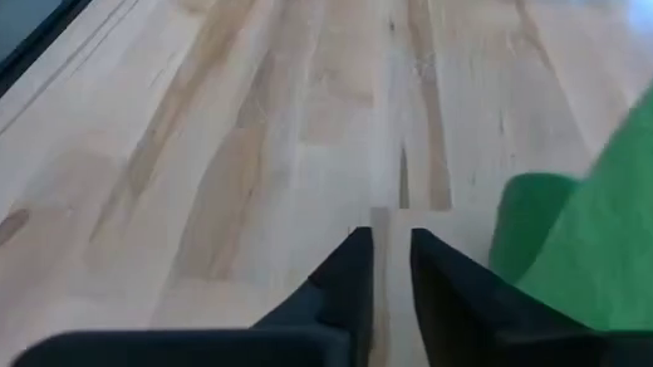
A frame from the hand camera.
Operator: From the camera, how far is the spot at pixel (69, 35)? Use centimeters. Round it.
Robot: 30
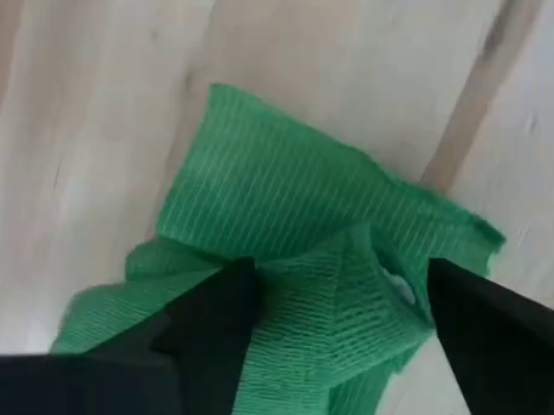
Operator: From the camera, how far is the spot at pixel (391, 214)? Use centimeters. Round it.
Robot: 11
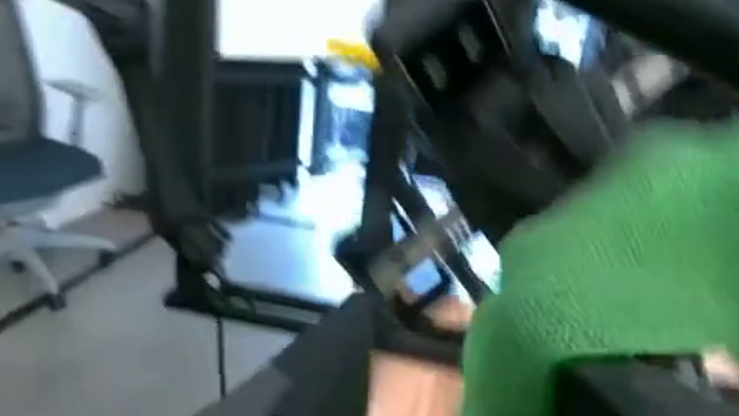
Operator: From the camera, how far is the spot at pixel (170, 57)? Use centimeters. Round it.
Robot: 284
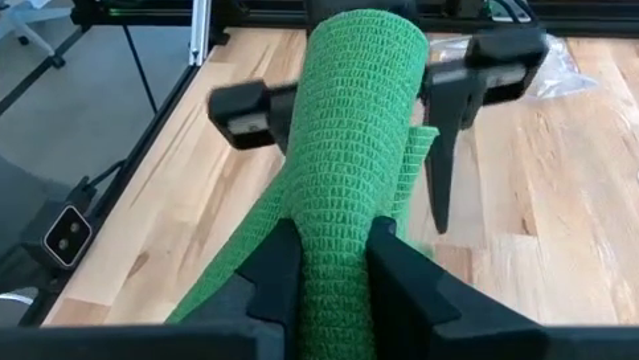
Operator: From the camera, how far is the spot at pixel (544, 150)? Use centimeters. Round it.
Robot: 45
